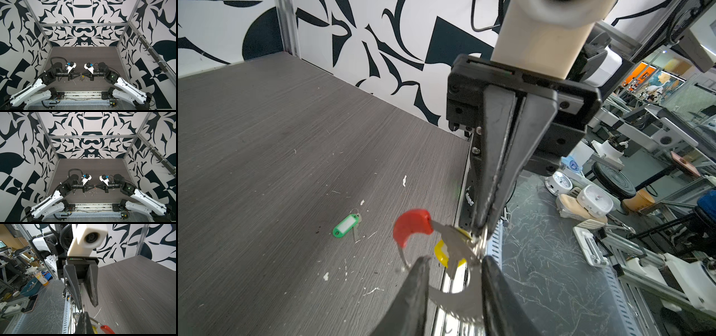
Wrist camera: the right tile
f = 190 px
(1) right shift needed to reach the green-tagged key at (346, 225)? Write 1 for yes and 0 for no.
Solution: 0
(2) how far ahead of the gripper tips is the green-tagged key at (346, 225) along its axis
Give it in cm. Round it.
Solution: 21 cm
